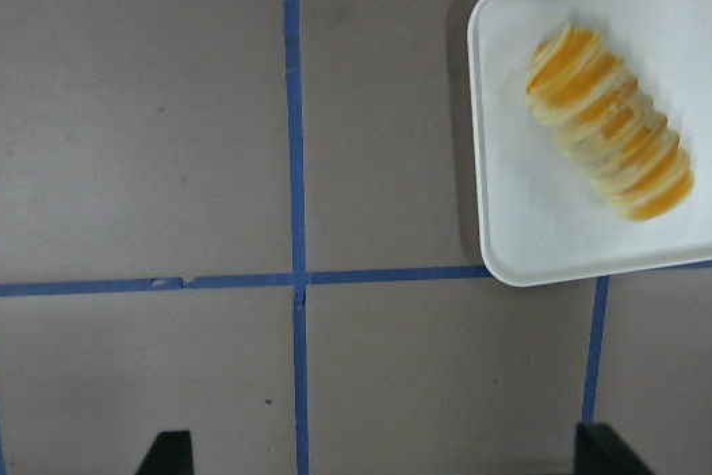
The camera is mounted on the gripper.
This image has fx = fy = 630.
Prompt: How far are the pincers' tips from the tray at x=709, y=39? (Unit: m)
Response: 0.427 meters

